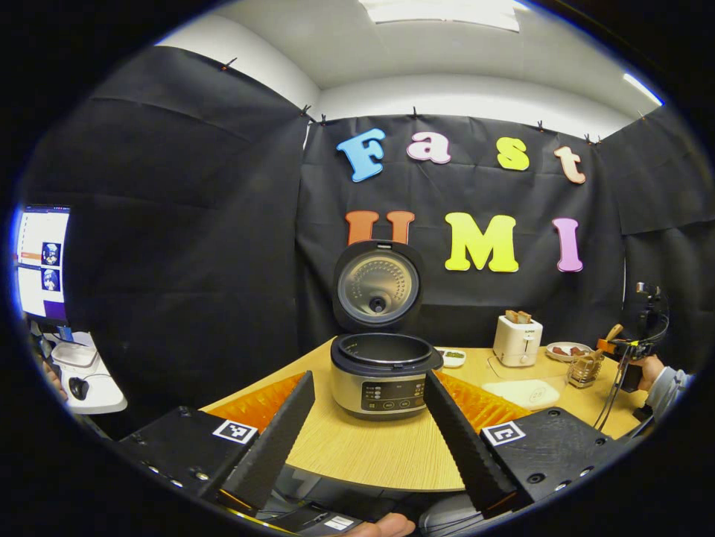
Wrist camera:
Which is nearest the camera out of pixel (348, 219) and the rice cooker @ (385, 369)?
The rice cooker @ (385, 369).
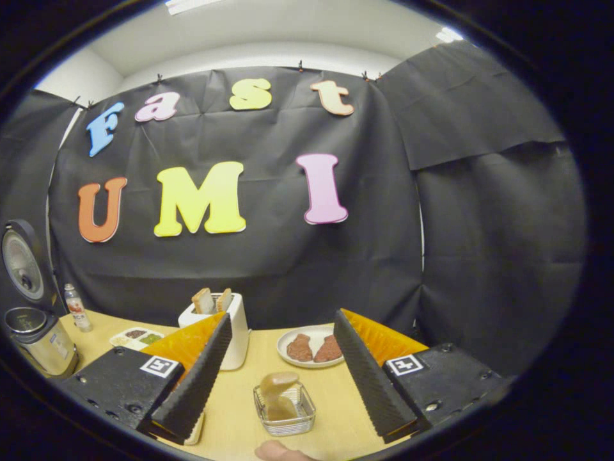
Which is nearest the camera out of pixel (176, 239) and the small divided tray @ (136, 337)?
The small divided tray @ (136, 337).
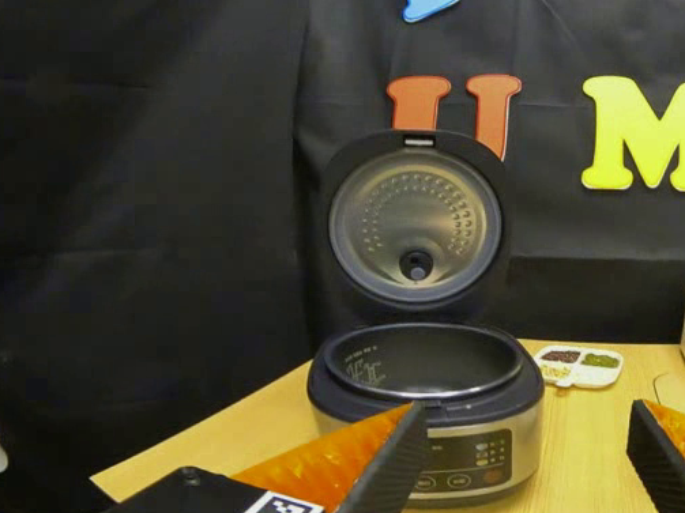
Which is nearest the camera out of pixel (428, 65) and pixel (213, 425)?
Pixel (213, 425).
